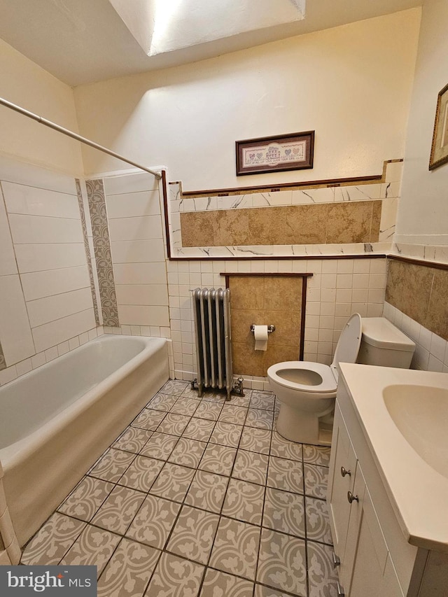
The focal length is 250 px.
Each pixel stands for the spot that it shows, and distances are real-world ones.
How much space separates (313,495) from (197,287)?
4.90ft

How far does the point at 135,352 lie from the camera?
219 cm

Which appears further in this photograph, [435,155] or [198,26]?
[198,26]

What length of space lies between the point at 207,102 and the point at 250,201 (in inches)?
29.5

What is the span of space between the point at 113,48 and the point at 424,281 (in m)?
2.33

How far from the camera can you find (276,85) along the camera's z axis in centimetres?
161

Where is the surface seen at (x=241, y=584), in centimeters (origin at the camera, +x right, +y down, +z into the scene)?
(7, 109, 93)

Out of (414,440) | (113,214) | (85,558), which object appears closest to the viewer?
(414,440)

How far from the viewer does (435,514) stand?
1.46 feet

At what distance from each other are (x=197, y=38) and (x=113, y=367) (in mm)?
2484

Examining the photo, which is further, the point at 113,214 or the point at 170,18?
the point at 113,214

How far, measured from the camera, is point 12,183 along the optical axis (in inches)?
62.7

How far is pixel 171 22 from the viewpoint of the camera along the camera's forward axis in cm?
154

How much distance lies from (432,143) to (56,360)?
271 centimetres

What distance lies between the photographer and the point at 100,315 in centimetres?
234

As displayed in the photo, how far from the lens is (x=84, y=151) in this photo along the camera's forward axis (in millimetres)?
2096

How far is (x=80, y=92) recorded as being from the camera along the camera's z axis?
198cm

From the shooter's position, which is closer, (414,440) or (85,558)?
(414,440)

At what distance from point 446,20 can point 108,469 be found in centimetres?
284

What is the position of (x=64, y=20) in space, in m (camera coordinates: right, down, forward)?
(-0.92, -1.59, 1.41)

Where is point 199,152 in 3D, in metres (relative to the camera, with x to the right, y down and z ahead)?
(-0.18, -1.08, 1.82)

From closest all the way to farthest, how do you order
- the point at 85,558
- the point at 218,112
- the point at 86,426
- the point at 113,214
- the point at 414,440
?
the point at 414,440 → the point at 85,558 → the point at 86,426 → the point at 218,112 → the point at 113,214

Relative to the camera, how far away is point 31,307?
173 cm
